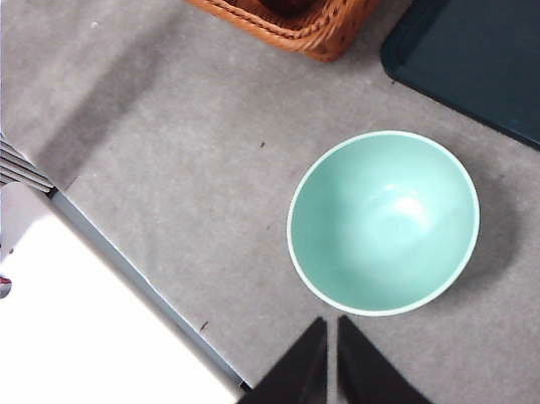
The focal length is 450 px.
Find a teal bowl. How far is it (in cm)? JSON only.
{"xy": [384, 222], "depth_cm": 33.5}
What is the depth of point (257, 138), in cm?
40.0
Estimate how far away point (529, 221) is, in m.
0.304
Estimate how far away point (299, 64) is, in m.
0.411
